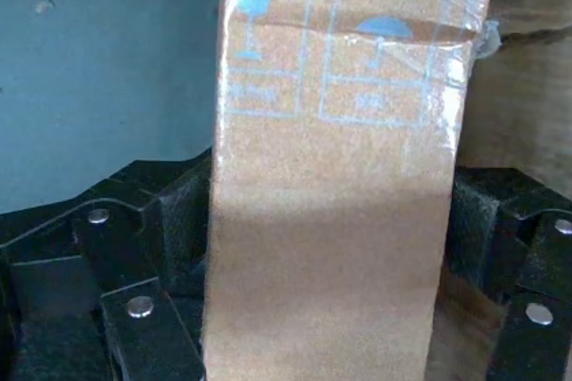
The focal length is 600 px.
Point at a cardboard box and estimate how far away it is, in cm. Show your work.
Pixel: (343, 178)
Endpoints: (217, 103), (461, 117)
Span in pixels = √((461 - 217)² + (117 - 103)²) = 244 px
Actual span ≈ 5.1 cm
Distance from the camera = focal length · actual span / span in pixels = 600 · 5.1 / 244 = 12.5 cm
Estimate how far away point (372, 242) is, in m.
0.13
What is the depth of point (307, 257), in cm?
12.8
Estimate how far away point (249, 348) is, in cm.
13.2
